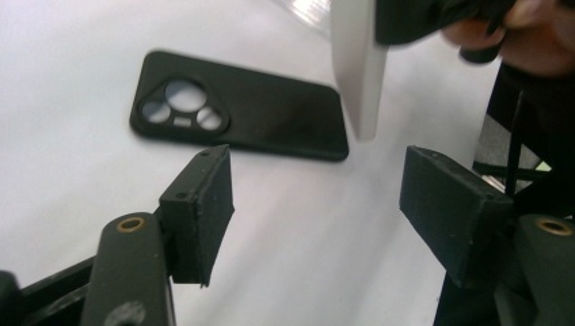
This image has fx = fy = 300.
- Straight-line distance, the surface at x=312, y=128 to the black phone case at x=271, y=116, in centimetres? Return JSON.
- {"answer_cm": 3.5}
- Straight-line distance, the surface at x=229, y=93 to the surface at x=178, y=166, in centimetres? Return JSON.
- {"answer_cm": 7.0}
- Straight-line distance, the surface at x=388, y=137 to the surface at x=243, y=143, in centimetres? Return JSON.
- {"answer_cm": 14.4}
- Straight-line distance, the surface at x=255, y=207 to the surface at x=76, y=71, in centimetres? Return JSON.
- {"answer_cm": 15.8}
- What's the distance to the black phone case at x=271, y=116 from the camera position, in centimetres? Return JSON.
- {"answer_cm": 23.1}
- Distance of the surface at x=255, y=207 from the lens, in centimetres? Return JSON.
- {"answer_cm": 20.4}
